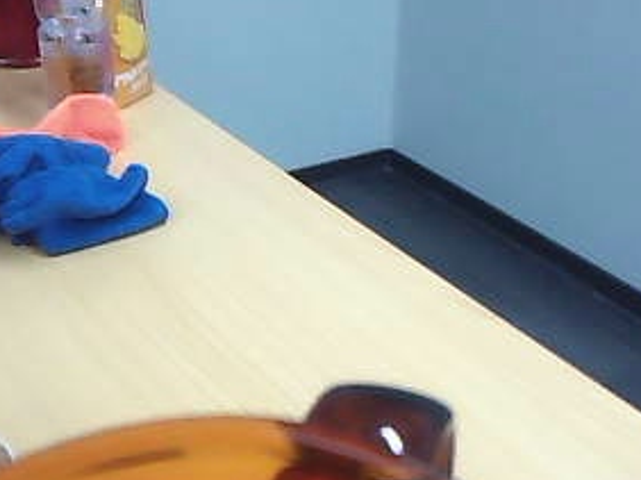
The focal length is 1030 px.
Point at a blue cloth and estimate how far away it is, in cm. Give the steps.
Position in the image: (44, 189)
Edges: (37, 247), (53, 137)
Span in pixels = sqrt((53 - 37)**2 + (247 - 137)**2) = 111 px
Actual span ~ 8.4 cm
Distance from the camera = focal length * actual span / span in pixels = 1030 * 8.4 / 111 = 77.9 cm
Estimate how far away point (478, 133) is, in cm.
244.0
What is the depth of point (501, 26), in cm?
227.7
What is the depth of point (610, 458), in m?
0.587
